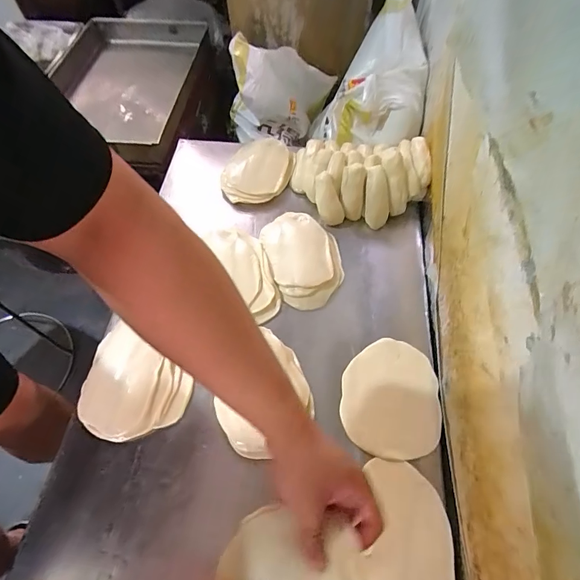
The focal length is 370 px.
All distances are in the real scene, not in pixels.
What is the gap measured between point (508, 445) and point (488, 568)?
15.3 cm

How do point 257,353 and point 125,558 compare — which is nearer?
point 257,353

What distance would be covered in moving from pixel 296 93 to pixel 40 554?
124.6 cm

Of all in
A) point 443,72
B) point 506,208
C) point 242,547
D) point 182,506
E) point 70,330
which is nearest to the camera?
point 242,547

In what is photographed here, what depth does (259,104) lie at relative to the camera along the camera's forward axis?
1.111 metres

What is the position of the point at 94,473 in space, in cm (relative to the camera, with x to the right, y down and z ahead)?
(-29.8, 28.0, 57.1)

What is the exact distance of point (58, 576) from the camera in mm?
500

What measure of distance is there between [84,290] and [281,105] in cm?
94.3

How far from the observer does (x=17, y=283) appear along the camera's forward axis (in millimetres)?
1338

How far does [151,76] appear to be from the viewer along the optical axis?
47.76 inches

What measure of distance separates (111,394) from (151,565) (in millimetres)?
254

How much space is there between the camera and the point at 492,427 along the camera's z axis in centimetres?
46.1

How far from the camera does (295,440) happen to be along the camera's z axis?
1.221ft

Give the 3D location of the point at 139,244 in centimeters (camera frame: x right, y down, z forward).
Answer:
(-12.8, -3.9, 31.9)

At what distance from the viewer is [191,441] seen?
0.590 m

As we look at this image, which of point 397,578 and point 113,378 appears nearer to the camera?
point 397,578

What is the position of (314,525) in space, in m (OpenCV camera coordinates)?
(0.024, 0.235, 0.373)

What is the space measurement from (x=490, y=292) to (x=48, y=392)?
0.816 meters

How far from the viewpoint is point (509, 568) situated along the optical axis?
0.396 m

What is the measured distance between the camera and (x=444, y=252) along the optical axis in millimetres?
667

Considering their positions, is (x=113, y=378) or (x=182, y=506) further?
(x=113, y=378)

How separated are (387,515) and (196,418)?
1.060 feet

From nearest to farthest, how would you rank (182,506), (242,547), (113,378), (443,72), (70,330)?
(242,547)
(182,506)
(113,378)
(443,72)
(70,330)
